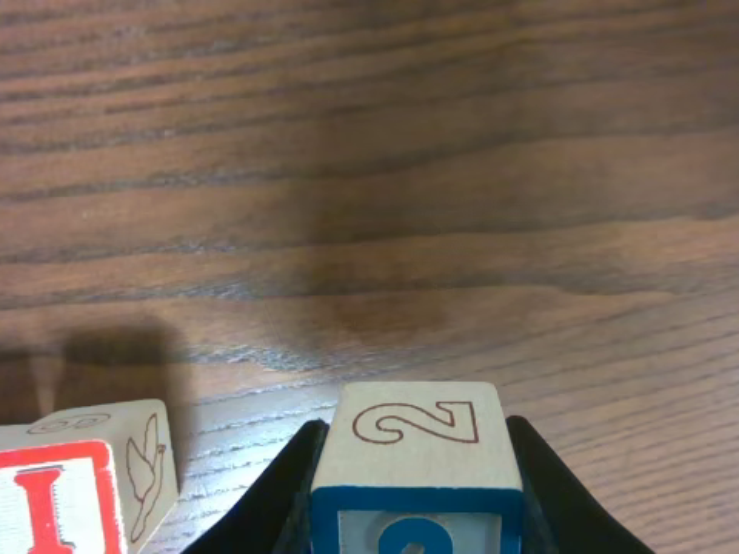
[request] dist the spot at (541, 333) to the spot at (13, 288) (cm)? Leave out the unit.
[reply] 14.3
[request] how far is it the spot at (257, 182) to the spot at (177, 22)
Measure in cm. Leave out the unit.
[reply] 4.7
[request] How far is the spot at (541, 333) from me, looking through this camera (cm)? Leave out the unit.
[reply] 13.9
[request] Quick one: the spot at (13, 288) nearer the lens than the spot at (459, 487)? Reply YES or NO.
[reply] NO
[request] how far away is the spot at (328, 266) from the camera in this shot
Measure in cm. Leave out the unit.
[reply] 13.8
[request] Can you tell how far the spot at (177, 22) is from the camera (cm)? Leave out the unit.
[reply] 13.5
